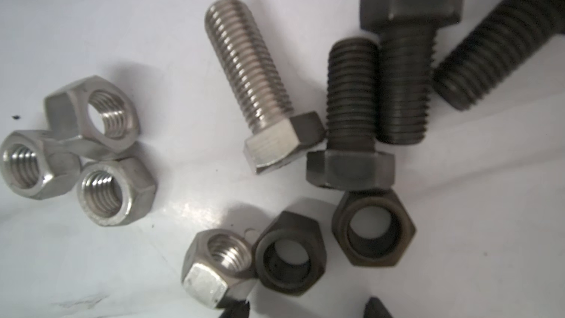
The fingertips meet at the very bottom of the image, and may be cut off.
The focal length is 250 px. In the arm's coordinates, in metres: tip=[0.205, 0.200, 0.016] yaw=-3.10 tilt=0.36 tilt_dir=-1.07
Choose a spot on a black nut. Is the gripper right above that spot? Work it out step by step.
Black nut: at (287, 278)
Spot straight below the gripper: (302, 300)
Offset right in the image ≈ -0.003 m
Offset up in the image ≈ 0.015 m
Image right, in the arm's axes = (cos(yaw), sin(yaw)) = (cos(-3.10), sin(-3.10)) = (-0.999, -0.042)
Image up, in the arm's axes = (-sin(yaw), cos(yaw)) = (0.042, -0.999)
Move = offset right × image right + offset up × image up = -0.003 × (-0.999, -0.042) + 0.015 × (0.042, -0.999) = (0.004, -0.015) m
Target = tip + move = (0.205, 0.200) + (0.004, -0.015) = (0.209, 0.185) m
Distance to move = √(0.004² + (-0.015)²) = 0.016 m
Lined up (within 0.02 m)? 0.016 < 0.02, so yes
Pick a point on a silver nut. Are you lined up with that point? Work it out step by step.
Silver nut: at (38, 167)
Spot straight below the gripper: (302, 300)
Offset right in the image ≈ -0.105 m
Offset up in the image ≈ 0.049 m
Image right, in the arm's axes = (cos(yaw), sin(yaw)) = (cos(-3.10), sin(-3.10)) = (-0.999, -0.042)
Image up, in the arm's axes = (-sin(yaw), cos(yaw)) = (0.042, -0.999)
Move = offset right × image right + offset up × image up = -0.105 × (-0.999, -0.042) + 0.049 × (0.042, -0.999) = (0.107, -0.045) m
Target = tip + move = (0.205, 0.200) + (0.107, -0.045) = (0.312, 0.155) m
Distance to move = √(0.107² + (-0.045)²) = 0.116 m
Lined up (within 0.02 m)? 0.116 ≥ 0.02, so no
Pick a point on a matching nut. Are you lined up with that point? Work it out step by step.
Matching nut: at (115, 186)
Spot straight below the gripper: (302, 300)
Offset right in the image ≈ -0.072 m
Offset up in the image ≈ 0.043 m
Image right, in the arm's axes = (cos(yaw), sin(yaw)) = (cos(-3.10), sin(-3.10)) = (-0.999, -0.042)
Image up, in the arm's axes = (-sin(yaw), cos(yaw)) = (0.042, -0.999)
Move = offset right × image right + offset up × image up = -0.072 × (-0.999, -0.042) + 0.043 × (0.042, -0.999) = (0.074, -0.040) m
Target = tip + move = (0.205, 0.200) + (0.074, -0.040) = (0.279, 0.160) m
Distance to move = √(0.074² + (-0.040)²) = 0.084 m
Lined up (within 0.02 m)? 0.084 ≥ 0.02, so no
